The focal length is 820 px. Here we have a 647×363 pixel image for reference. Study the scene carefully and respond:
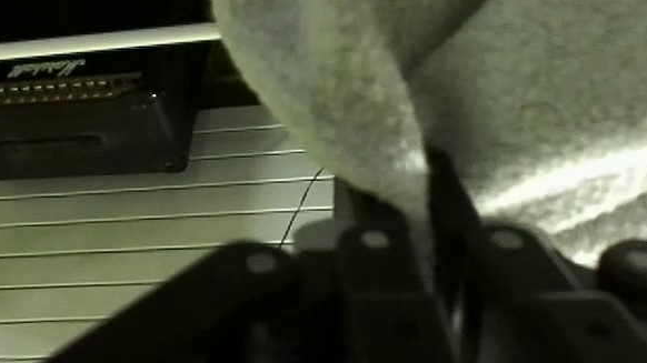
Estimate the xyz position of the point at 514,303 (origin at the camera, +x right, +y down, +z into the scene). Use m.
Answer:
(0.025, 0.016, 0.114)

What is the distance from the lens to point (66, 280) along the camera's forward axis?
1.454 metres

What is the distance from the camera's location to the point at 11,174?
5.016 ft

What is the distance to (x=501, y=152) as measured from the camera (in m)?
0.150

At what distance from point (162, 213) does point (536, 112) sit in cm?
140.0

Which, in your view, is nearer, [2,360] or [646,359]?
[646,359]

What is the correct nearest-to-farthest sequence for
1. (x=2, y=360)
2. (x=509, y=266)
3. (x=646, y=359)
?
1. (x=646, y=359)
2. (x=509, y=266)
3. (x=2, y=360)

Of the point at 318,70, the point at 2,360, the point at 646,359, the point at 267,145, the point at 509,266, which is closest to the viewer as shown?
the point at 646,359

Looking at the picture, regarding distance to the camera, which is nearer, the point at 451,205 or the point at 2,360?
the point at 451,205

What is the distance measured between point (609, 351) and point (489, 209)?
0.197 ft

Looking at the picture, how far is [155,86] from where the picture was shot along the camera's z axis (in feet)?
4.537

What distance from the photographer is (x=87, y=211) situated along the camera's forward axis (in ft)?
5.052

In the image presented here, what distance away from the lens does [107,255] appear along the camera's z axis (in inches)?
57.76

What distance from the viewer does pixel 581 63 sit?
5.74 inches

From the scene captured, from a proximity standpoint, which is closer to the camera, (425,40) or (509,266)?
(509,266)

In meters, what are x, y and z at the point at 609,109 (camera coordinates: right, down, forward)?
(0.049, -0.013, 0.144)

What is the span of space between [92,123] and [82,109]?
0.123 feet

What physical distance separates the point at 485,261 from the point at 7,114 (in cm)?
141.5

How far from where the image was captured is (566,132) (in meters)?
0.146

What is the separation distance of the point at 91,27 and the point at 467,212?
1.517m

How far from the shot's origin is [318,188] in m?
1.496

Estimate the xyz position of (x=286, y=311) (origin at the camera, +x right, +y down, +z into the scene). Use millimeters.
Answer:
(-6, 19, 120)
